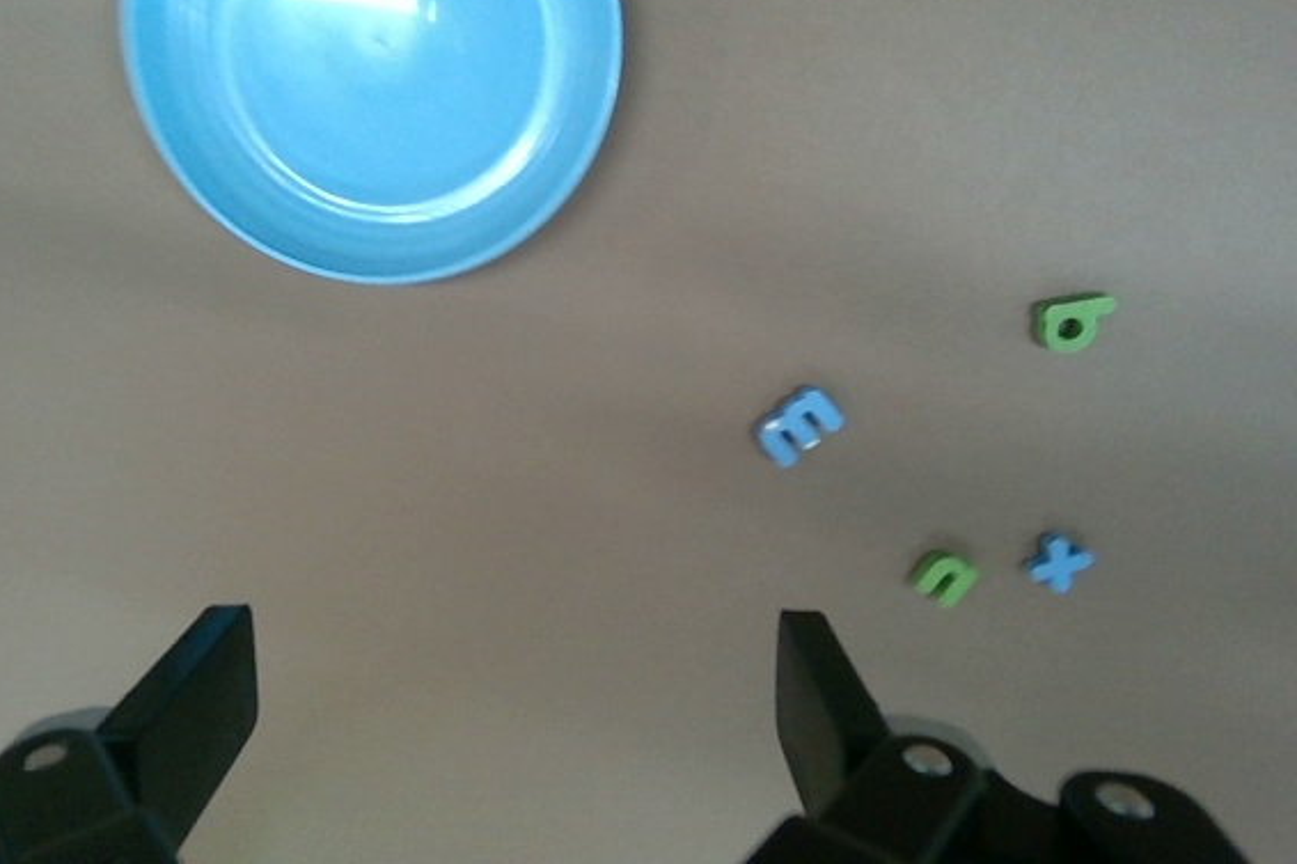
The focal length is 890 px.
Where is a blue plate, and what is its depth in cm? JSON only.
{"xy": [372, 40], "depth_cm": 37.3}
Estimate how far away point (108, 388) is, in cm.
41.8
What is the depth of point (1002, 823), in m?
0.100
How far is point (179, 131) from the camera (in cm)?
36.9
